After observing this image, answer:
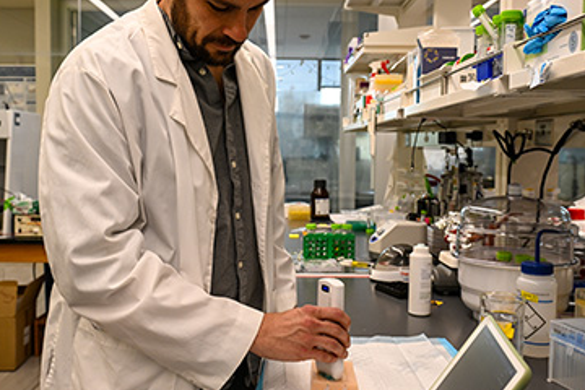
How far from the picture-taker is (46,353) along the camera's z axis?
1236 mm

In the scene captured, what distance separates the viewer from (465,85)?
1.35 m

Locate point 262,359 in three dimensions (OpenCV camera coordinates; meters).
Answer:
(-0.06, 0.33, 1.27)

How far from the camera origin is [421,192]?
338 centimetres

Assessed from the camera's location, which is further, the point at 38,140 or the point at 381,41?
the point at 38,140

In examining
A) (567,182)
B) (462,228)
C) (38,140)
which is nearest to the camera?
(462,228)

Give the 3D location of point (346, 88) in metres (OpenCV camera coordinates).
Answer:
(0.46, -0.90, 5.24)

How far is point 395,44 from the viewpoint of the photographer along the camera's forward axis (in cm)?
287

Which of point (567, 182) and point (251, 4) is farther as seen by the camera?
point (567, 182)

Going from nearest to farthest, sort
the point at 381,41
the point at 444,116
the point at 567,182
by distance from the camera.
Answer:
the point at 444,116, the point at 381,41, the point at 567,182

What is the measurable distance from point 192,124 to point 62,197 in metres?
0.27

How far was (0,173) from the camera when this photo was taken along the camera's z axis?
13.3ft

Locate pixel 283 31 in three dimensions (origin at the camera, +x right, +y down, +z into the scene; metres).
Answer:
(-0.08, -1.45, 5.49)

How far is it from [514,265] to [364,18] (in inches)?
160

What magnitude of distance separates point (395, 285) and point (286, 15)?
13.3 ft

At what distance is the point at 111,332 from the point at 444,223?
1.46 metres

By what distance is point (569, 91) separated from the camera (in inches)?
47.3

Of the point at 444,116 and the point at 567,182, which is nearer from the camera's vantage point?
the point at 444,116

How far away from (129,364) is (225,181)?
1.32ft

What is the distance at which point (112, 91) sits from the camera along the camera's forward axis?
108cm

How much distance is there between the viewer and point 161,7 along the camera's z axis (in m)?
1.28

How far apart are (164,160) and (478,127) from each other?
1.94 metres

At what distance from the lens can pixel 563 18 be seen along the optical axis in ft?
3.14
